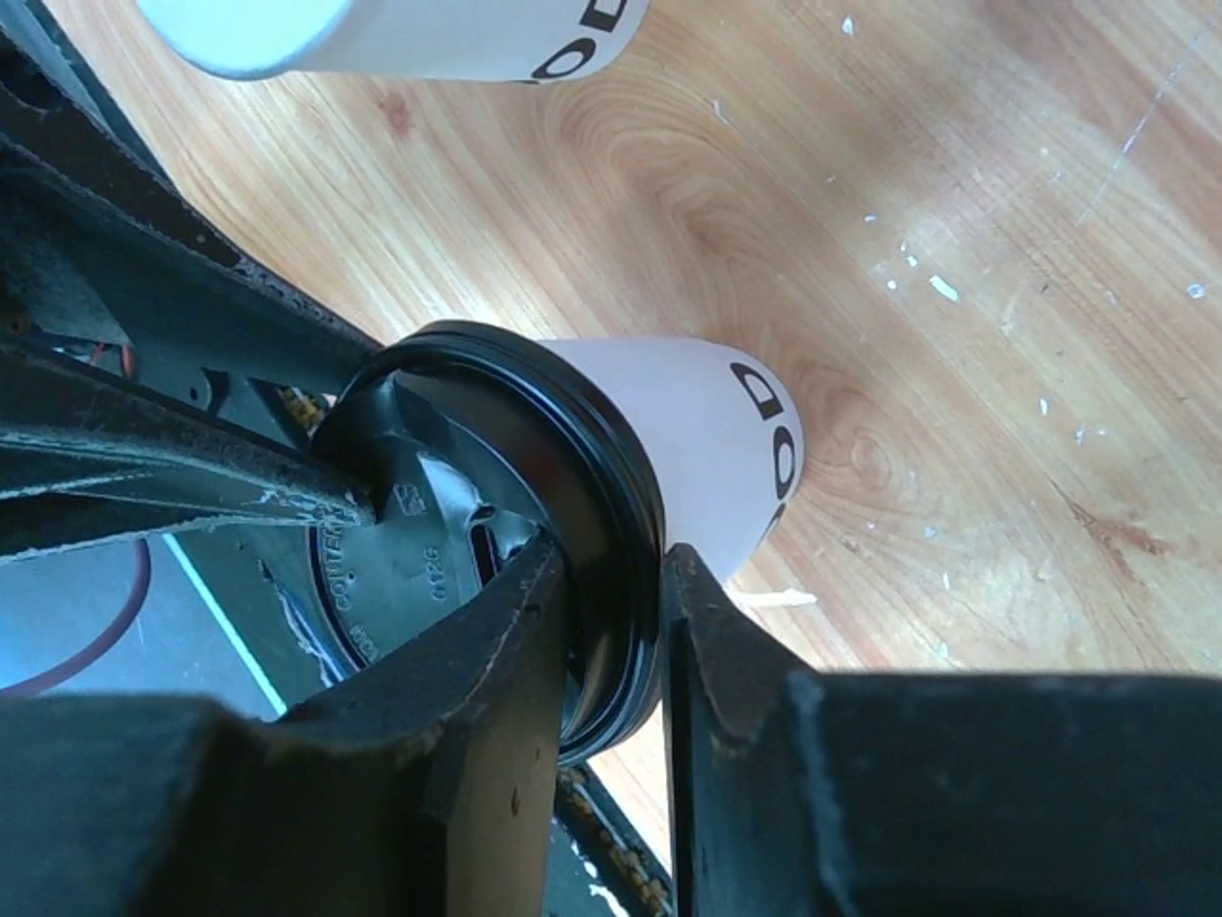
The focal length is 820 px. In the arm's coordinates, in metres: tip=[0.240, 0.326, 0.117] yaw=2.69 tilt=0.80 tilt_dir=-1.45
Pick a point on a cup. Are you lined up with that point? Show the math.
Cup: at (252, 39)
Spot straight below the gripper: (748, 476)
Offset right in the picture ≈ -0.075 m
Offset up in the picture ≈ 0.095 m
Picture right, in the arm's axes = (cos(yaw), sin(yaw)) = (cos(2.69), sin(2.69)) = (-0.900, 0.436)
Picture up, in the arm's axes = (-sin(yaw), cos(yaw)) = (-0.436, -0.900)
Move = offset right · picture right + offset up · picture up = -0.075 · (-0.900, 0.436) + 0.095 · (-0.436, -0.900) = (0.026, -0.118) m
Target = tip + move = (0.240, 0.326) + (0.026, -0.118) = (0.266, 0.208) m
Length of the move = √(0.026² + (-0.118)²) = 0.121 m
Lined up (within 0.02 m)? 0.121 ≥ 0.02, so no
